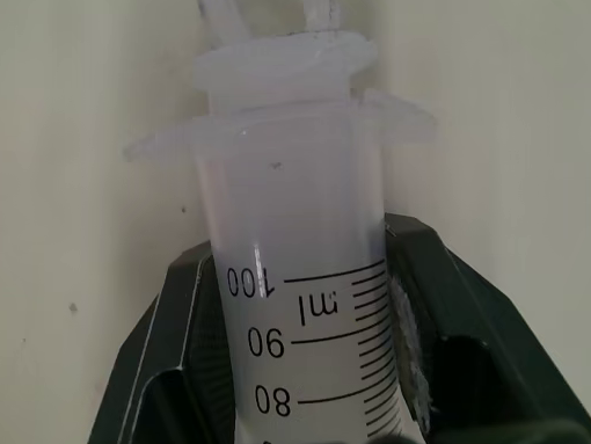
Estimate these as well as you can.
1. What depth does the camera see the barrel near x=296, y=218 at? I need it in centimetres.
Its depth is about 7.6 cm.
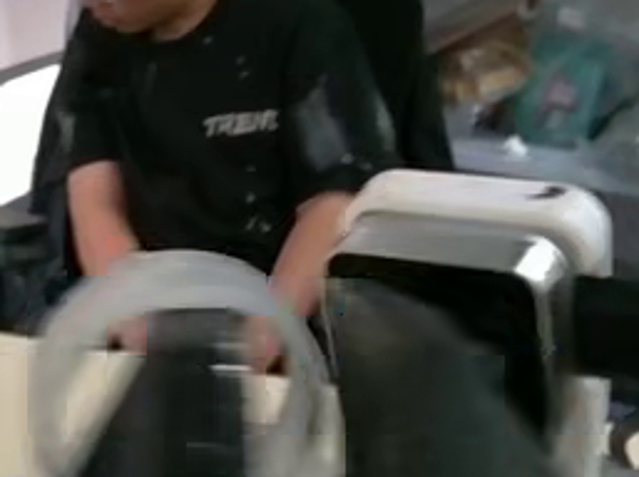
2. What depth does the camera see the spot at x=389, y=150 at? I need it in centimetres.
Its depth is about 118.9 cm.
